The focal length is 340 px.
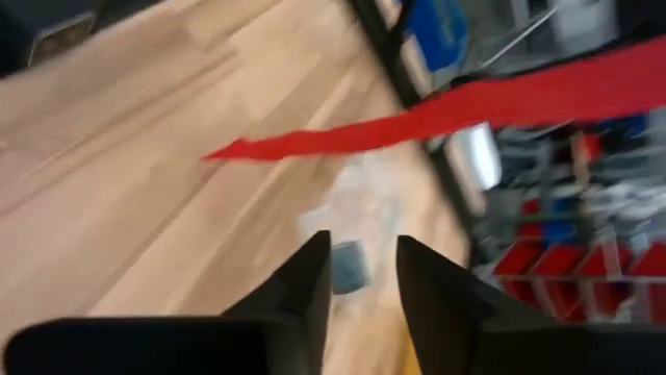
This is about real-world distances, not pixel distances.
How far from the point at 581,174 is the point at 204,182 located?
407.4cm

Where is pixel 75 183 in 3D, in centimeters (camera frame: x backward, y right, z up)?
(-23.2, -18.1, 0.4)

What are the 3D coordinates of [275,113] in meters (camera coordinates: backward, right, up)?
(-0.387, -0.069, 0.089)

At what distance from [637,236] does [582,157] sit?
1.115 meters

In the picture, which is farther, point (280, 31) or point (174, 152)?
point (280, 31)

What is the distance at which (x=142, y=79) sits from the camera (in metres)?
0.277

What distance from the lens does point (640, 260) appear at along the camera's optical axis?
2.498 metres

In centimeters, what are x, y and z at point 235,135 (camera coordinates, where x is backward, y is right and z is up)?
(-34.1, -10.1, 5.5)

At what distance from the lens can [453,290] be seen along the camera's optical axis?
0.068 metres

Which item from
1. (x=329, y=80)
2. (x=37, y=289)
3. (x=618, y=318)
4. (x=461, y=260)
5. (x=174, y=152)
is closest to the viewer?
(x=37, y=289)

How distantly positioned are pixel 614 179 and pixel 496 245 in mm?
1682

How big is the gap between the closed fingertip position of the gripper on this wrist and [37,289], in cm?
22.7

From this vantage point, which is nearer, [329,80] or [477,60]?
[329,80]

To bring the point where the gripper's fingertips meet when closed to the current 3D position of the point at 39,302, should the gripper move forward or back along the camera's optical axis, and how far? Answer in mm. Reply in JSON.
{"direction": "forward", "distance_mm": 100}

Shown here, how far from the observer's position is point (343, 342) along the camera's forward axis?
16.77 inches

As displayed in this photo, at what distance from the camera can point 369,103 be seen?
554 millimetres

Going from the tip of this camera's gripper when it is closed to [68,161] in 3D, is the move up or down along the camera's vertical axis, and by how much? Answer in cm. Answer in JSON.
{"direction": "up", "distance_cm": 3.8}

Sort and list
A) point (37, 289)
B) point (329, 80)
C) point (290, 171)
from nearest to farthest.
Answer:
point (37, 289), point (290, 171), point (329, 80)

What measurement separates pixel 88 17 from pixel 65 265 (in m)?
0.160

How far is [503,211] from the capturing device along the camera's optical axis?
143.16 inches

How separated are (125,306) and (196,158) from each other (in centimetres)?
13.2

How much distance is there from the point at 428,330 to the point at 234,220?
0.277 metres

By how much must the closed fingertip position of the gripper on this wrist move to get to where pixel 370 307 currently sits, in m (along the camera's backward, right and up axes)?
(-0.372, 0.041, -0.150)

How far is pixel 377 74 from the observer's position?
58.5cm

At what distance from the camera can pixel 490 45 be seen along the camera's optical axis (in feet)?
14.279

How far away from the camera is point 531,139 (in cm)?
333.2

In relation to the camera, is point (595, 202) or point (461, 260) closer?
point (461, 260)
